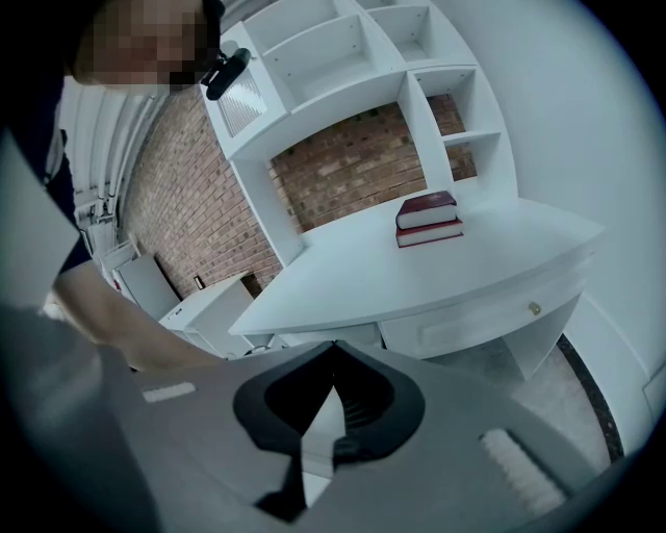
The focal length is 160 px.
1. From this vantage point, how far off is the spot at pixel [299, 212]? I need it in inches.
33.8 inches
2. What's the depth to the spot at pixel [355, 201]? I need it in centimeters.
77.8 centimeters
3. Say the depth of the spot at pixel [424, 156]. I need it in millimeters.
512 millimeters
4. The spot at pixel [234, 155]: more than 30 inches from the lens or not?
No
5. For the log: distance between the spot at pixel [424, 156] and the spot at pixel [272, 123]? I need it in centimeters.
58.0 centimeters
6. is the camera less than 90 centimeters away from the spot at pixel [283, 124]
Yes
